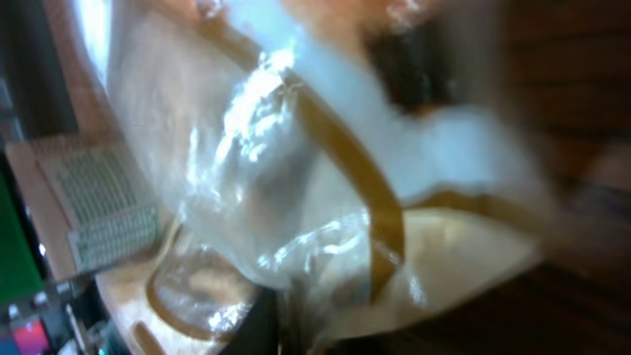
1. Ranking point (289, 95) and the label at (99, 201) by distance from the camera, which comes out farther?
the label at (99, 201)
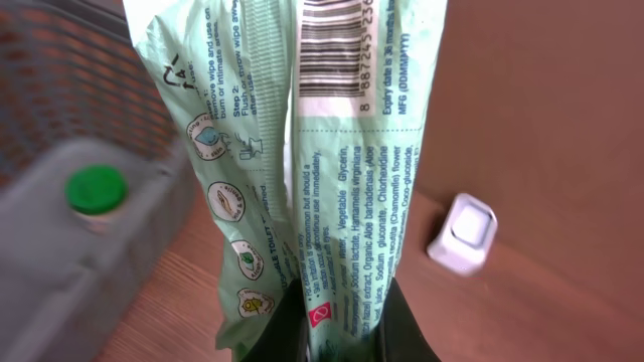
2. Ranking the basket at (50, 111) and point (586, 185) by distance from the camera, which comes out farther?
point (586, 185)
